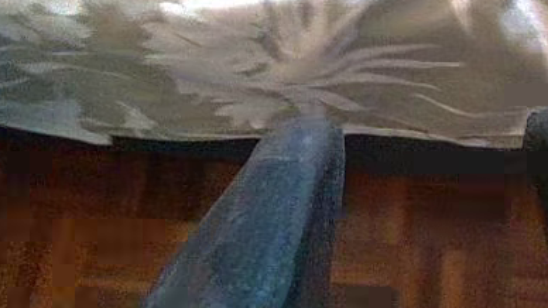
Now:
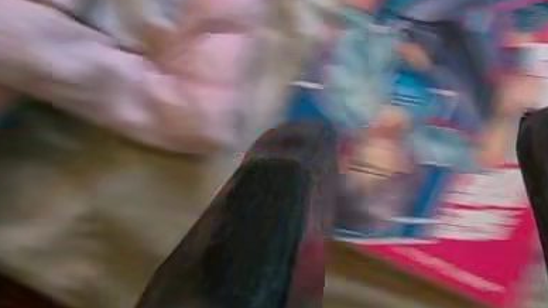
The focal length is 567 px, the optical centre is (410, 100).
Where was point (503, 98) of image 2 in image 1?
out of view
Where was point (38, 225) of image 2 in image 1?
out of view
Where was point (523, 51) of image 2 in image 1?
out of view
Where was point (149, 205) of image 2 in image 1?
out of view
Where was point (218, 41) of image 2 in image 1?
out of view
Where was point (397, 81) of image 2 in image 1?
out of view
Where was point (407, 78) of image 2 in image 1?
out of view
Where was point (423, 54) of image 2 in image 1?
out of view
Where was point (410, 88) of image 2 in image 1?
out of view
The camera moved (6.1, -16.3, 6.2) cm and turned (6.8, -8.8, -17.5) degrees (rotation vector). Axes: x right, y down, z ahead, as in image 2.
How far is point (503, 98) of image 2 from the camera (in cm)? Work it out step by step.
Match in image 1: out of view, so can't triangulate
Depth by eye ≈ 30.6 cm
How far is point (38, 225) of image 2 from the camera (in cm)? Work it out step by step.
Match in image 1: out of view, so can't triangulate
Depth by eye ≈ 30.8 cm
